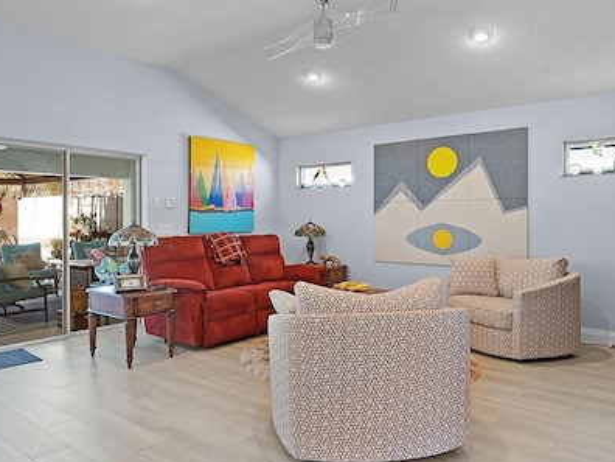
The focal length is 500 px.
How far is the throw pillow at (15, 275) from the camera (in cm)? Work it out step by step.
Opposite edges: (0, 264), (30, 288)
Real span ≈ 38.3 cm
Span in the image = √((30 - 0)² + (288 - 264)²) = 38 px
Distance = focal length × real span / span in the image = 500 × 38.3 / 38 = 503.9 cm
